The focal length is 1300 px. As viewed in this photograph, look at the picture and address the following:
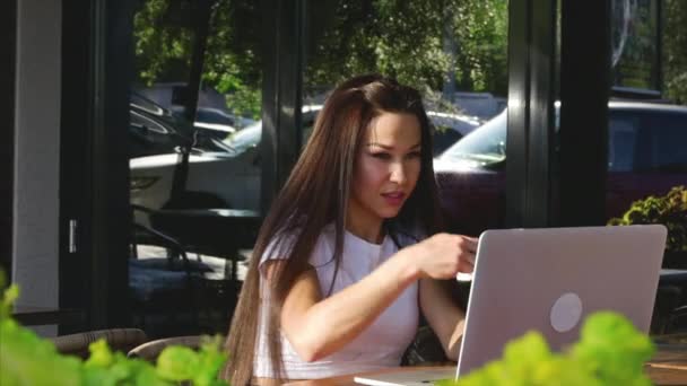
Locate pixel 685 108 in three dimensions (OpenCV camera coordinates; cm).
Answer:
(102, -25, 388)

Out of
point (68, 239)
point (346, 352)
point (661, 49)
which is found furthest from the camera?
point (68, 239)

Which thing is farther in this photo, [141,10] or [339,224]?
[141,10]

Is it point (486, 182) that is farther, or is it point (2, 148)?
point (2, 148)

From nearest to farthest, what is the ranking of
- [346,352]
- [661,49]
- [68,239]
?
[346,352] → [661,49] → [68,239]

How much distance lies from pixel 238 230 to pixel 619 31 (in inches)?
71.8

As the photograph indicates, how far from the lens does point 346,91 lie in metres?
2.75

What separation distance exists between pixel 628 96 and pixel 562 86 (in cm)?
24

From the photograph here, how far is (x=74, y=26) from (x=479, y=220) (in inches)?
72.3

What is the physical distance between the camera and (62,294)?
198 inches

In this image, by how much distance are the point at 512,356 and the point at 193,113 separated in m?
4.70

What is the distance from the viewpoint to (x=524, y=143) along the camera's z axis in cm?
391

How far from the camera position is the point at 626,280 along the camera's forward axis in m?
2.01

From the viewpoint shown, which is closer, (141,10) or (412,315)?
(412,315)

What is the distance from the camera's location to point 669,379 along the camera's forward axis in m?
2.09

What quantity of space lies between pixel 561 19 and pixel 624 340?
11.3 ft

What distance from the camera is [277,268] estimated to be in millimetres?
2518

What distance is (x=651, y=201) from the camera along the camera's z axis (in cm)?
402

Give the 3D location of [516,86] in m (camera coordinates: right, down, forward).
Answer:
(0.53, -0.32, 3.94)

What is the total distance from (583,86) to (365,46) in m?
1.05

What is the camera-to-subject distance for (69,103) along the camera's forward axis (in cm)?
503

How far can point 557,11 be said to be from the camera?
3844 mm

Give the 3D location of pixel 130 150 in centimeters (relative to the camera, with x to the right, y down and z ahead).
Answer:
(-83, -17, 509)
